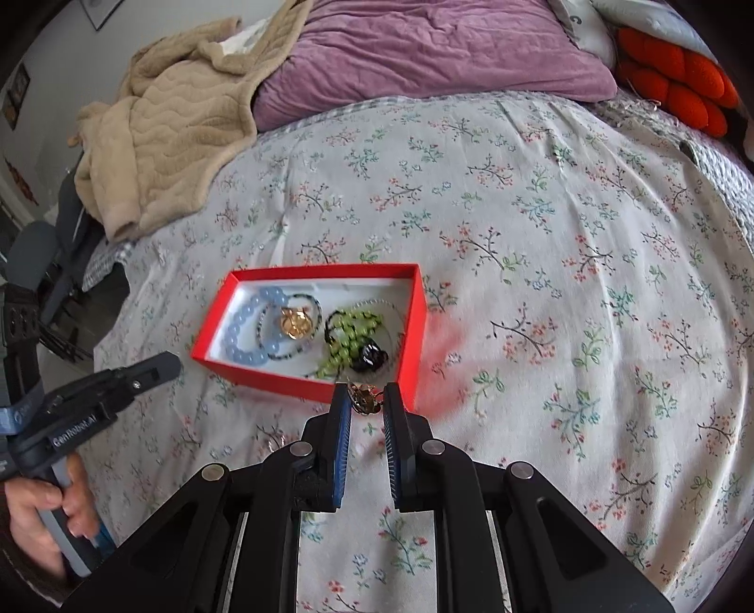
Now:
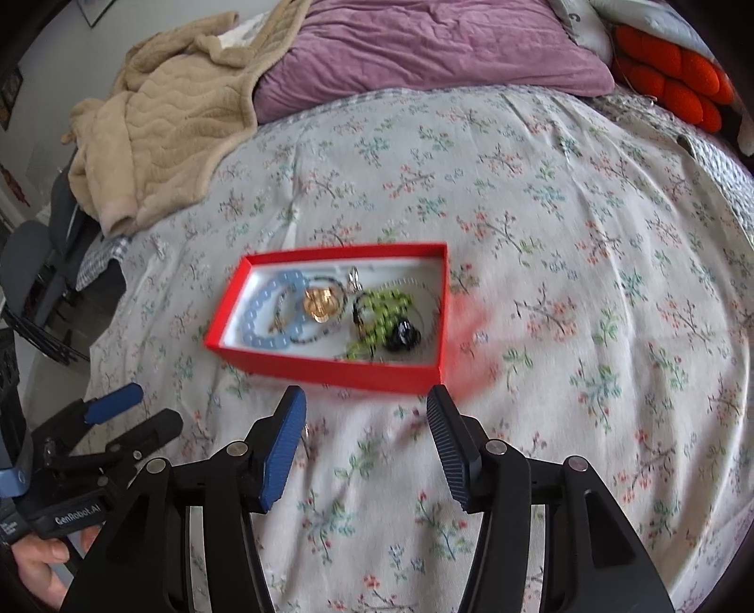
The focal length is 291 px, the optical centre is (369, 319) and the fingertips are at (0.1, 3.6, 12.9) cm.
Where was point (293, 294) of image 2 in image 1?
[273, 310]
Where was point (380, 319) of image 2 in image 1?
[345, 341]
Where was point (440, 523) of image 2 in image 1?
[401, 538]
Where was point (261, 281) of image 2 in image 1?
[246, 297]
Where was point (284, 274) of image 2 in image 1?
[266, 291]
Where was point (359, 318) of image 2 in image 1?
[331, 336]
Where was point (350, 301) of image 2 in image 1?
[323, 320]
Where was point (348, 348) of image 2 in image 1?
[319, 366]
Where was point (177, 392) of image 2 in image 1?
[170, 397]
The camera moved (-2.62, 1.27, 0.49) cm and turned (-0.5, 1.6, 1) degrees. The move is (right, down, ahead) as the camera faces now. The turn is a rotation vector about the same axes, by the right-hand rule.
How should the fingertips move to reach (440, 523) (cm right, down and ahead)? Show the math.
In image 1: (401, 538)
Lens distortion: too large to triangulate
Depth by eye ≈ 15.0 cm
Right of the camera ≈ 4.6 cm
Down from the camera ≈ 13.2 cm
Offset = (right, down, depth) - fingertips = (4.6, 13.2, 15.0) - (0.1, 3.6, 12.9) = (4.5, 9.6, 2.1) cm
Between the fingers? no
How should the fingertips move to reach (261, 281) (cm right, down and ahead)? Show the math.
In image 1: (246, 297)
Lens distortion: too large to triangulate
Depth by eye ≈ 24.6 cm
Right of the camera ≈ -9.7 cm
Down from the camera ≈ -3.4 cm
Offset = (right, down, depth) - fingertips = (-9.7, -3.4, 24.6) - (0.1, 3.6, 12.9) = (-9.8, -7.0, 11.7) cm
Between the fingers? no
